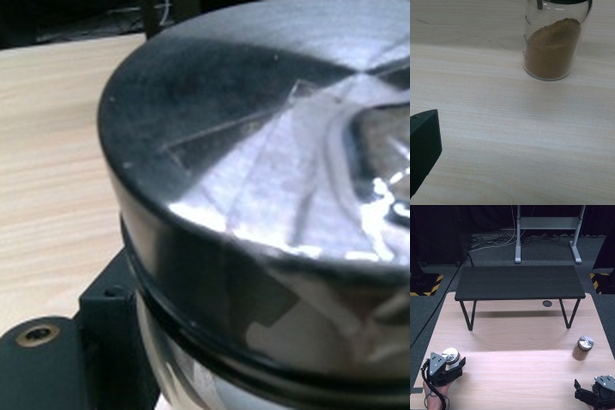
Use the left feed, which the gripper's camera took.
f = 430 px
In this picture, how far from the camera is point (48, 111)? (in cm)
38.9 centimeters

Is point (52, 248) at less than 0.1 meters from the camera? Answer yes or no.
no

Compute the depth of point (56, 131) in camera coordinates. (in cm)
36.5 centimeters

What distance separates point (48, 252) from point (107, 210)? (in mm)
42 millimeters

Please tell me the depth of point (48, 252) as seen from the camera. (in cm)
26.8 centimeters

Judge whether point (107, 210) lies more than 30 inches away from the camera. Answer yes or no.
no

